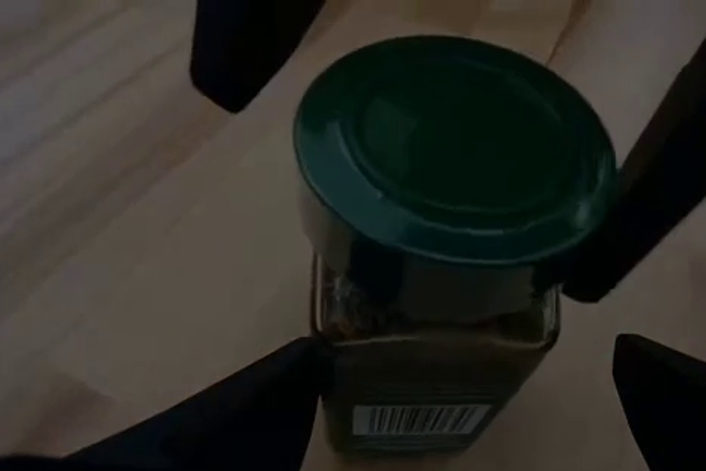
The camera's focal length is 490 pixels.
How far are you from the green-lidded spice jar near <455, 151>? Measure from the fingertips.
5.7 cm

